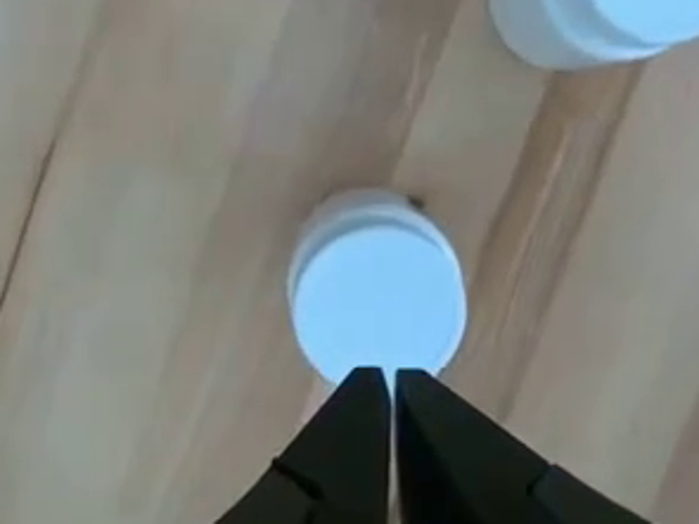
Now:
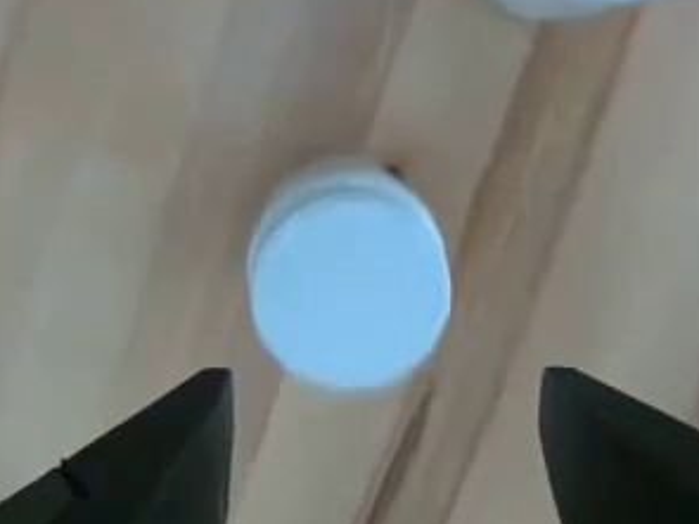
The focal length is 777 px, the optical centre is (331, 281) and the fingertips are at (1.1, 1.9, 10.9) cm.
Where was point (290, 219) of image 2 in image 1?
[329, 245]
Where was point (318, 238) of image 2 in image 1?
[349, 264]
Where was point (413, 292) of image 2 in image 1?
[434, 312]
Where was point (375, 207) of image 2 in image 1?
[399, 238]
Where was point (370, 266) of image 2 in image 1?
[397, 288]
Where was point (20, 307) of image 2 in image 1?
[76, 314]
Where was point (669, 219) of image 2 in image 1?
[668, 251]
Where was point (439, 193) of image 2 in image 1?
[458, 222]
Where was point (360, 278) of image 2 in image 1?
[388, 298]
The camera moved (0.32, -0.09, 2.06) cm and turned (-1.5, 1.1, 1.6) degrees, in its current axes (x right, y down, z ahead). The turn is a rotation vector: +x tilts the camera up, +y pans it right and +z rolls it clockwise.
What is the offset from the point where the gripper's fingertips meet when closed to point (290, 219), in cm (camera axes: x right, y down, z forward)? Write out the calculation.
Match in image 1: (329, 245)
Lens distortion: small
Without the rotation = (329, 245) rotated by (1.5, -1.1, -1.6) degrees = (313, 225)
Disparity in x = 313 - 290 = 23 px
Pixels from centre = 313 - 331 = -18 px
Depth = (focal length * move right - pixels from centre * move ahead) / disparity = (777 * 0.32 - (-18) * 2.06) / 23 = (248.64 - (-37.08)) / 23 = 285.72 / 23 = 12.4 cm
Right of the camera = (x - centre x) * depth / focal length = (290 - 331) * 12.4 / 777 = -0.7 cm
Down from the camera = (y - centre y) * depth / focal length = (219 - 281) * 12.4 / 777 = -1.0 cm
Offset = (right, down, depth) - fingertips = (-0.7, -1.0, 12.4) - (1.1, 1.9, 10.9) = (-1.8, -2.9, 1.5) cm
Between the fingers? no
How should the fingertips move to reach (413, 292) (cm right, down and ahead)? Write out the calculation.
Match in image 1: (434, 312)
Lens distortion: small
Without the rotation = (434, 312) rotated by (1.5, -1.1, -1.6) degrees = (419, 289)
Disparity in x = 419 - 413 = 6 px, too small to triangulate
Depth ~ 13.5 cm
Right of the camera = (x - centre x) * depth / focal length = (413 - 331) * 13.5 / 777 = 1.4 cm
Down from the camera = (y - centre y) * depth / focal length = (292 - 281) * 13.5 / 777 = 0.2 cm
Offset = (right, down, depth) - fingertips = (1.4, 0.2, 13.5) - (1.1, 1.9, 10.9) = (0.3, -1.7, 2.6) cm
Between the fingers? no
